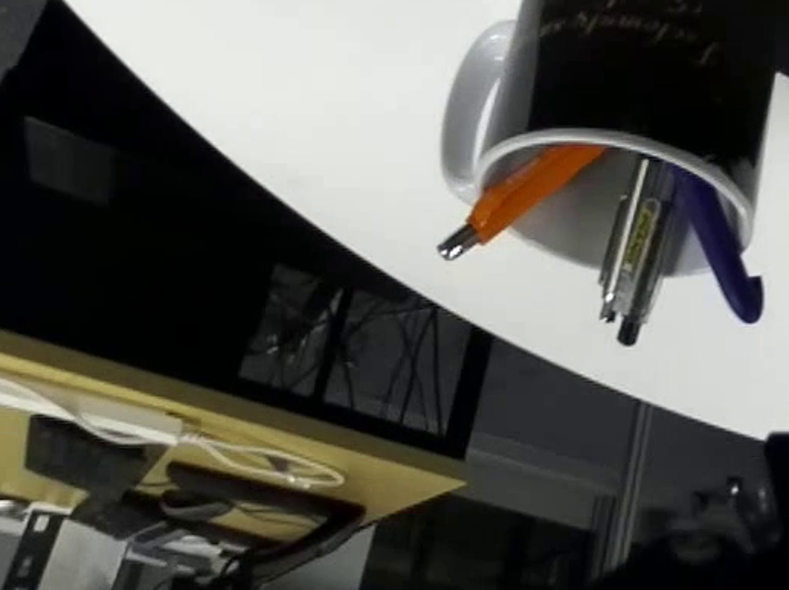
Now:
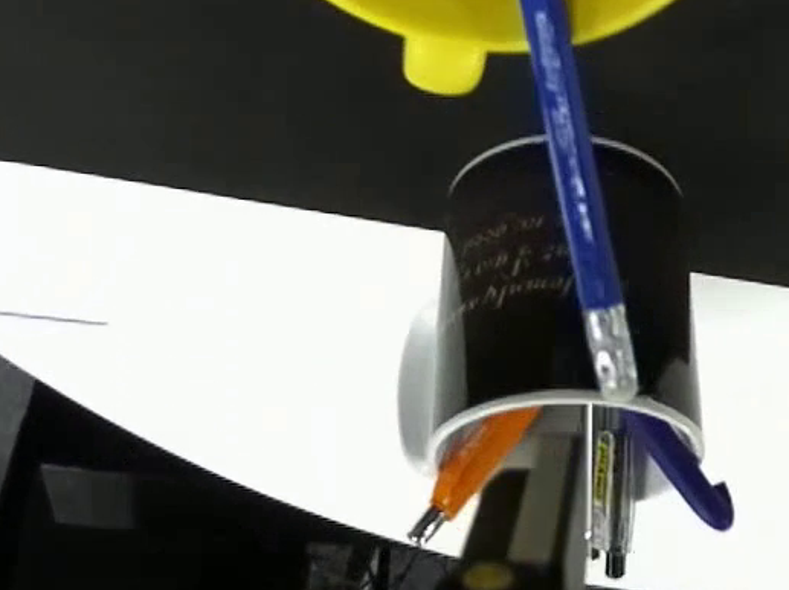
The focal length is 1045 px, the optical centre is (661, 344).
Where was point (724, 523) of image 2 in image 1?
[751, 316]
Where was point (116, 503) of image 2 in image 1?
[96, 176]
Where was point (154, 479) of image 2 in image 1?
[139, 161]
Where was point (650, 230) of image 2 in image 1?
[755, 0]
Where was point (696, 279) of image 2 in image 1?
[781, 79]
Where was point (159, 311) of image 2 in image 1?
out of view
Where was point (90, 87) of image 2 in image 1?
out of view
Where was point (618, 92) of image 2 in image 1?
out of view
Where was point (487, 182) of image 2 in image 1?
out of view
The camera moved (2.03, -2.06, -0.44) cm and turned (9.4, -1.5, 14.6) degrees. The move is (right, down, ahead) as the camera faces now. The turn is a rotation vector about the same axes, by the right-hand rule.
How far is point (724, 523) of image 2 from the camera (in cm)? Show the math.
In image 1: (751, 316)
Lens distortion: small
With the camera's turn undone = (751, 316) rotated by (-9.4, 1.5, -14.6) degrees = (791, 461)
Parallax in x = 791 - 724 = 67 px
Pixels from centre = 791 - 661 = 130 px
Depth = (focal length * move right - pixels from centre * move ahead) / parallax = (1045 * 2.03 - 130 * (-0.44)) / 67 = (2121.35 - (-57.2)) / 67 = 2178.55 / 67 = 32.5 cm
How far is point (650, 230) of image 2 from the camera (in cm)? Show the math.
In image 1: (755, 0)
Lens distortion: small
With the camera's turn undone = (755, 0) rotated by (-9.4, 1.5, -14.6) degrees = (713, 164)
Parallax in y = 164 - 230 = -66 px
Pixels from centre = 164 - 344 = -180 px
Depth = (focal length * move down - pixels from centre * move ahead) / parallax = (1045 * (-2.06) - (-180) * (-0.44)) / (-66) = (-2152.7 - 79.2) / (-66) = -2231.9 / (-66) = 33.8 cm
